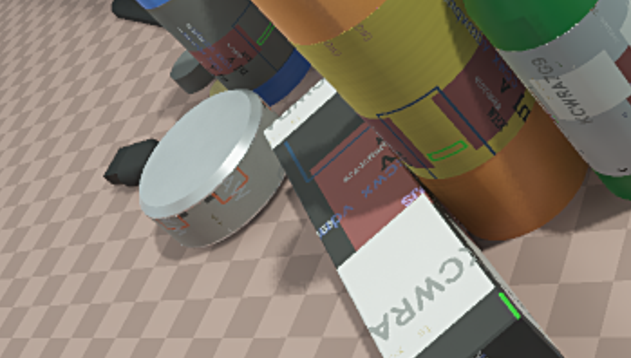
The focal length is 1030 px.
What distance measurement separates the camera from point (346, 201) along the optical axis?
1.344ft

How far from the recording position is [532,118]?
37.2 cm

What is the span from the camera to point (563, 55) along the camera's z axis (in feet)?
1.055

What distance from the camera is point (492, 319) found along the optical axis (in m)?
0.320

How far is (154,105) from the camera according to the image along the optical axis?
70.2cm

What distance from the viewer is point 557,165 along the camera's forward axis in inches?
15.03

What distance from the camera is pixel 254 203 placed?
51.8 cm

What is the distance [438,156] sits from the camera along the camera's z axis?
0.370 m
